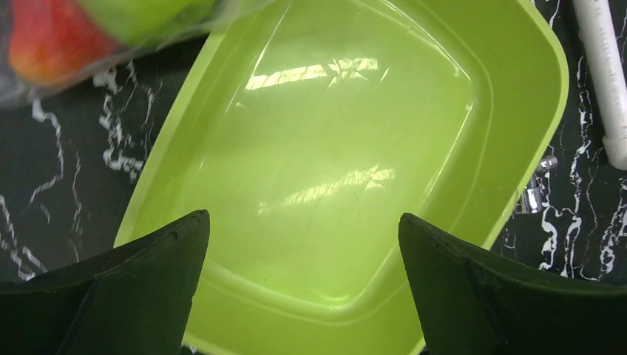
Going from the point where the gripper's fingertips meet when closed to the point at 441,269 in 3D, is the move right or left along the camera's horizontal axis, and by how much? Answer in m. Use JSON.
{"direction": "right", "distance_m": 0.045}

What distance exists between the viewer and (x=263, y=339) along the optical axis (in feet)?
0.92

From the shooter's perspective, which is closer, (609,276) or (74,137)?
(74,137)

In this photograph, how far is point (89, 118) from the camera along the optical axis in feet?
0.85

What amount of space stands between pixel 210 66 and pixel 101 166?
0.14 m

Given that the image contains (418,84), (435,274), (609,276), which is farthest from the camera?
(609,276)

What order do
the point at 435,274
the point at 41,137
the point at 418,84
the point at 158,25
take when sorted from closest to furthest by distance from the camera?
the point at 435,274, the point at 158,25, the point at 41,137, the point at 418,84

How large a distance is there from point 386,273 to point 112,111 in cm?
31.0

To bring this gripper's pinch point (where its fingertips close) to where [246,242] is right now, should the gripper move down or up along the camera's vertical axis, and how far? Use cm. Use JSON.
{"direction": "down", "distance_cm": 4.3}

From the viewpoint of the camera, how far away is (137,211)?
20.8 centimetres

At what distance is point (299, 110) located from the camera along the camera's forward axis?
30.0 centimetres

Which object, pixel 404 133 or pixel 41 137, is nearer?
pixel 41 137

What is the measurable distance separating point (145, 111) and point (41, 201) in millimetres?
114

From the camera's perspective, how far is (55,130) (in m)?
0.26

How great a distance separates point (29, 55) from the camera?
0.19 m

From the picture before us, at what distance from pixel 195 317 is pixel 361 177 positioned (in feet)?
0.65

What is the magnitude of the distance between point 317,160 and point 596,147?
365mm

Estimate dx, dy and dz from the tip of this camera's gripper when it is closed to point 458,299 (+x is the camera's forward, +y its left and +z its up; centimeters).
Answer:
(-5.8, -4.6, -1.7)

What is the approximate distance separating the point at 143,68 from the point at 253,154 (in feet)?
0.38

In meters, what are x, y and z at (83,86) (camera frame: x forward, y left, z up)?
(0.255, 0.181, 0.076)

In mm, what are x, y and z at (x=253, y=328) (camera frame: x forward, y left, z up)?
(285, 48, -132)

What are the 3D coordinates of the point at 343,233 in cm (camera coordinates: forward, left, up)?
(33.8, -3.8, -5.5)

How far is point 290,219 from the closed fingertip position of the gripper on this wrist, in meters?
0.17

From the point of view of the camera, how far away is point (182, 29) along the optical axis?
0.19 metres

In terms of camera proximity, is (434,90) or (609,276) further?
(609,276)

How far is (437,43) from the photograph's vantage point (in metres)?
0.32

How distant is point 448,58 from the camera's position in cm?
32.5
